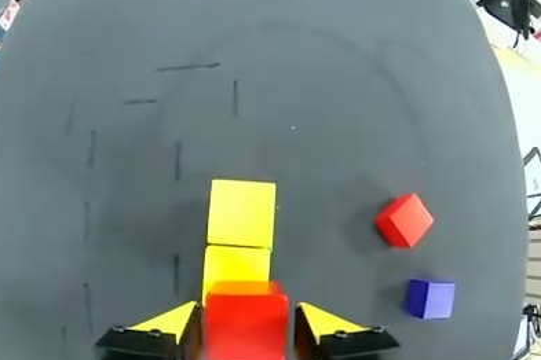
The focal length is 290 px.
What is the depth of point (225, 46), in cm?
24.5
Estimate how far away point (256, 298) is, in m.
0.10
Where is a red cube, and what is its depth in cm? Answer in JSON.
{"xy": [244, 313], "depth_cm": 9.7}
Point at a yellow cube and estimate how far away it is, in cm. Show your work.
Location: (241, 205)
Opposite edges: (210, 211), (273, 216)
Span in pixels = √((273 - 210)² + (216 - 211)²) = 63 px
Actual span ≈ 2.9 cm
Depth = focal length × actual span / span in pixels = 290 × 2.9 / 63 = 13.3 cm
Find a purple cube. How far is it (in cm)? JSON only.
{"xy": [431, 297], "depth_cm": 18.1}
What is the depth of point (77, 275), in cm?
21.6
